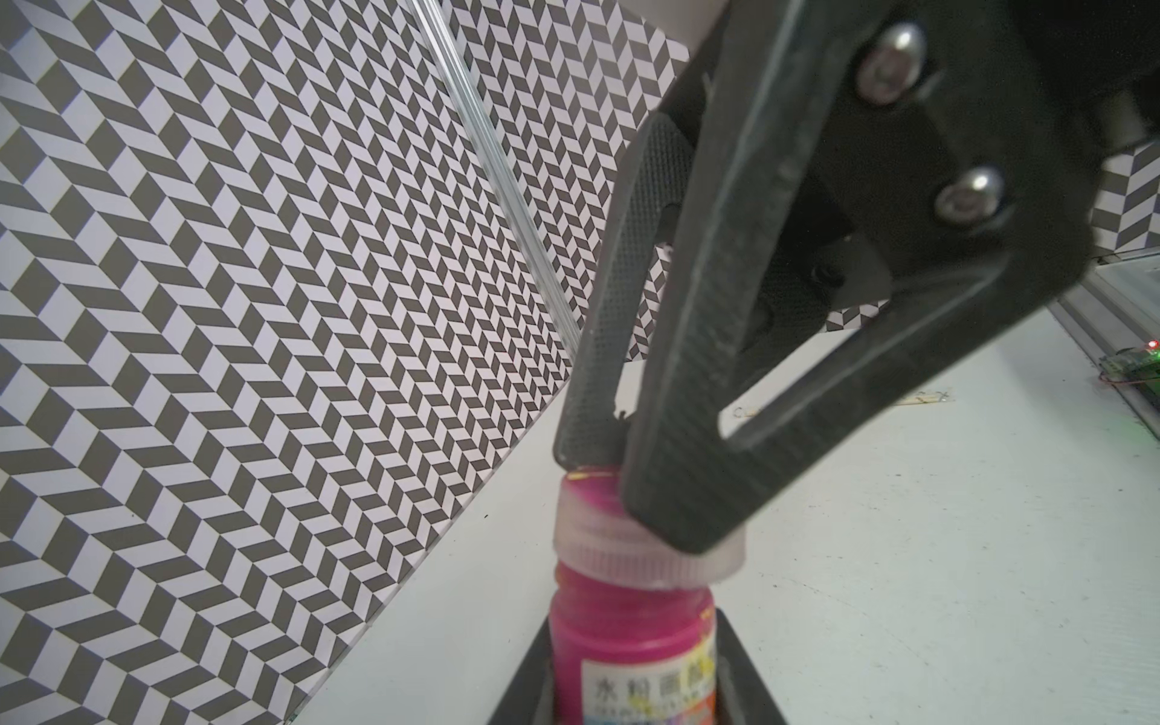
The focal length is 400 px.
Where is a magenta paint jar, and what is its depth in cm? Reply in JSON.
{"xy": [630, 617], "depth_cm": 6.8}
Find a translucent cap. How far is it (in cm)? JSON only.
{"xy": [606, 547], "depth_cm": 6.5}
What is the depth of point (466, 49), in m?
0.613
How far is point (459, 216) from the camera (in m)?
0.622
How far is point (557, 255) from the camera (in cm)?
74.9
